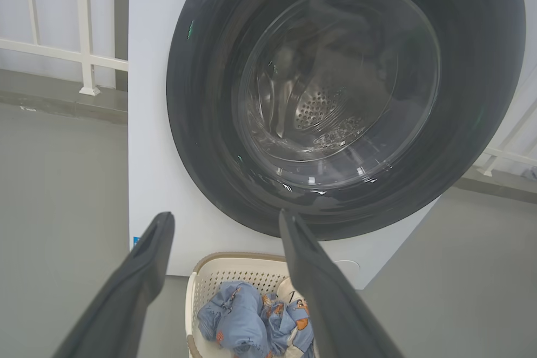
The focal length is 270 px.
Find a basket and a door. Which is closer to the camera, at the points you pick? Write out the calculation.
Basket: at (219, 266), depth ≈ 52.5 cm
Door: at (207, 144), depth ≈ 39.0 cm
Depths: 39.0 < 52.5
Closer: door
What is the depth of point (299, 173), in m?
0.48
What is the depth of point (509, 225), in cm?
116.5
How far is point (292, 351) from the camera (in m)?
0.47
